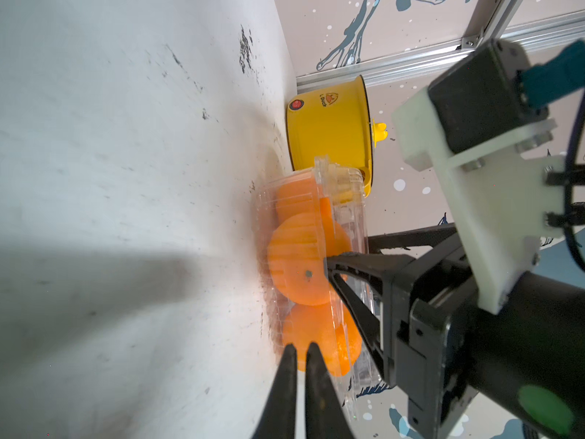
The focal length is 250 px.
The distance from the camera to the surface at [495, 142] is 3.5 inches.
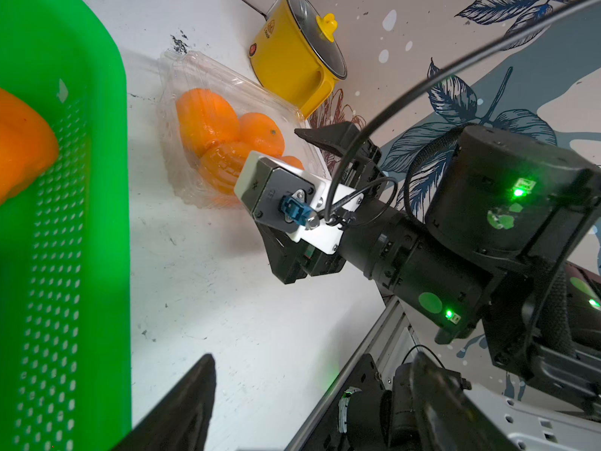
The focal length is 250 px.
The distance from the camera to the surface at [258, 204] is 5.3 inches.
